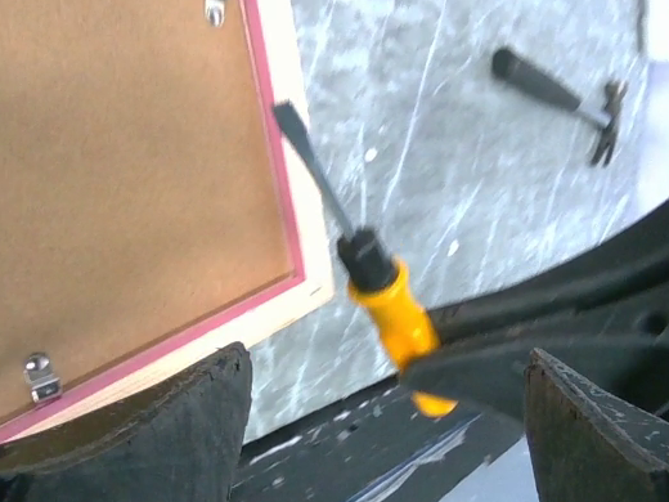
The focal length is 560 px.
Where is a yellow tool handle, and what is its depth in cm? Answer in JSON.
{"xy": [400, 318], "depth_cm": 17.3}
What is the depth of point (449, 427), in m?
0.419
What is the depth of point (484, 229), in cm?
40.7
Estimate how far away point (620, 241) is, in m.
0.185
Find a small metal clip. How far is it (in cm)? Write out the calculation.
Location: (40, 377)
Endpoints: (33, 353), (49, 399)
Apparent span = √((49 - 33)² + (399 - 353)²) = 49 px
True span ≈ 1.6 cm
Depth = focal length × true span / apparent span = 560 × 1.6 / 49 = 18.3 cm
